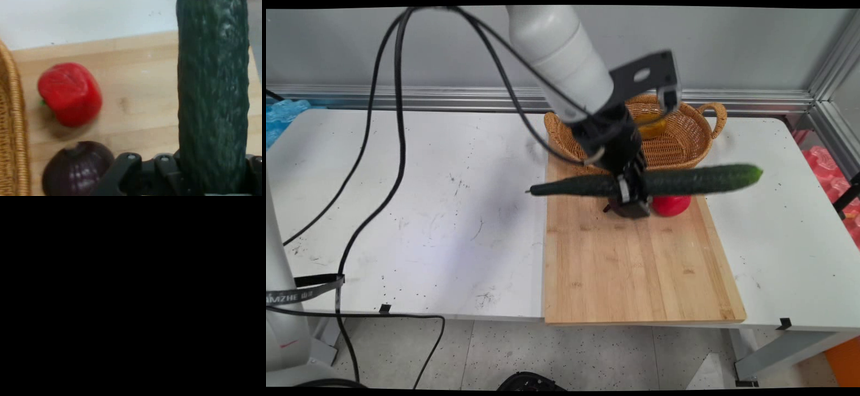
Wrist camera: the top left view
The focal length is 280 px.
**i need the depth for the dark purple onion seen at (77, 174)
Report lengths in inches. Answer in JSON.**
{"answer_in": 11.7}

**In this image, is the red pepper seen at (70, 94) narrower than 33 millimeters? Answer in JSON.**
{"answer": false}

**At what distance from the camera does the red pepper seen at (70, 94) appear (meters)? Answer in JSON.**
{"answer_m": 0.329}

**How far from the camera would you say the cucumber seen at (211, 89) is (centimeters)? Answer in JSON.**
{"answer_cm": 11.8}

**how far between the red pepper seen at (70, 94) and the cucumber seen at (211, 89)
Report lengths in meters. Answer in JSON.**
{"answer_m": 0.241}

